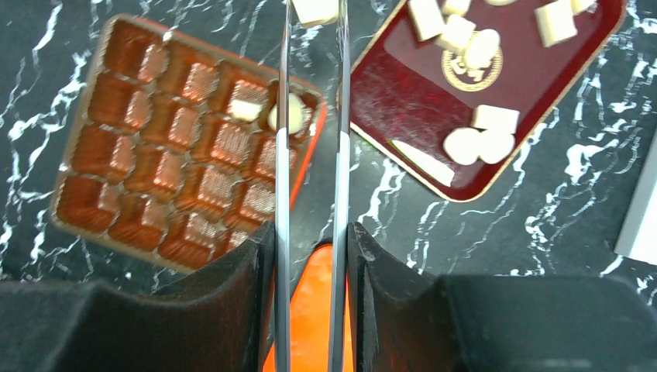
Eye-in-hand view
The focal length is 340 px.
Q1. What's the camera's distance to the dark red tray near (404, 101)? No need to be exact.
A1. Estimated at 0.32 meters.

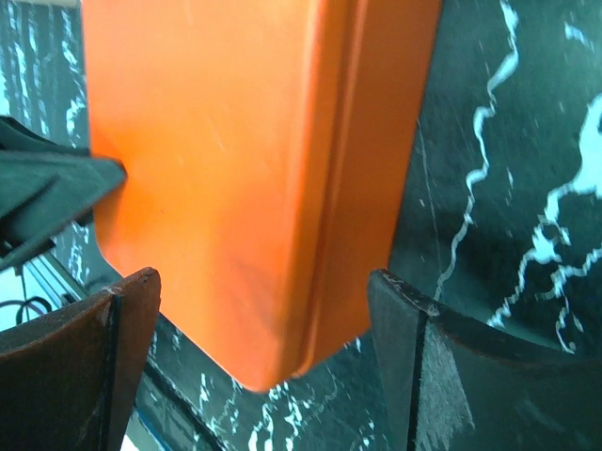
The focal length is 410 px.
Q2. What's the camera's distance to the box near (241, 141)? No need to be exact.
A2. Estimated at 0.15 meters.

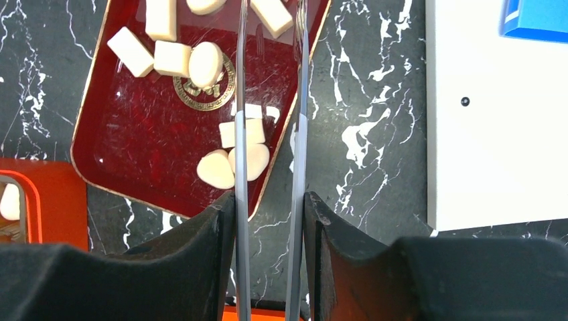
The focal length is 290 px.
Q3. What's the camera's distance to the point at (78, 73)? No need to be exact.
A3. Estimated at 0.26 meters.

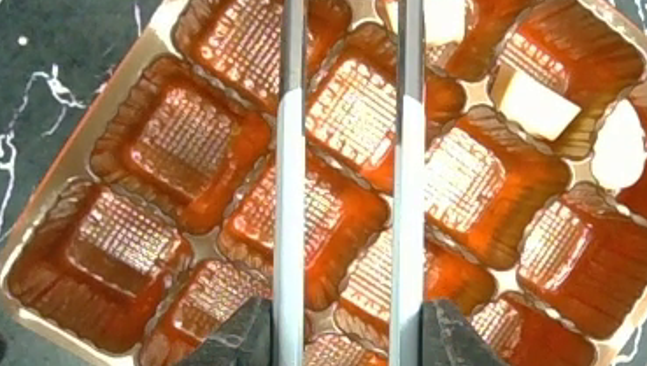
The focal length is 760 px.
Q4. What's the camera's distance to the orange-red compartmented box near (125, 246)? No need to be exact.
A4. Estimated at 0.28 meters.

